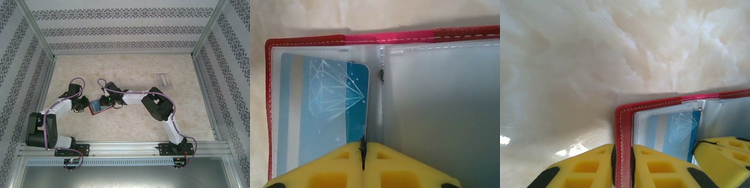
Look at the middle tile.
Does the blue card at (322,100) lie left or right of the jaws?
Left.
The blue card at (322,100): how far in front of the fingers, along the direction the hand points? (in centimeters)
Roughly 2.4 cm.
